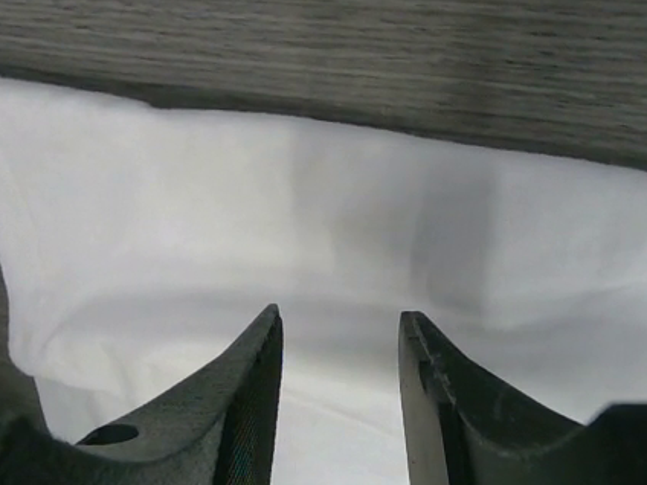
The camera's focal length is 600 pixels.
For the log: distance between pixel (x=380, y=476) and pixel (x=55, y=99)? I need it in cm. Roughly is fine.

That's roughly 16 centimeters.

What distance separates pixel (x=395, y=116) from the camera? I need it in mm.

Looks like 142 millimeters.

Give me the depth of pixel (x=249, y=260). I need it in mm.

Roughly 182 millimeters from the viewpoint.

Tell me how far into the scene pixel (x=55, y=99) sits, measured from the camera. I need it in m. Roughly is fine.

Its depth is about 0.17 meters.

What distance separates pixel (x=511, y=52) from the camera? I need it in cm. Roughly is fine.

That's 12 centimeters.

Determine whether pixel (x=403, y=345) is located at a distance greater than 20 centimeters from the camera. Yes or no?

no

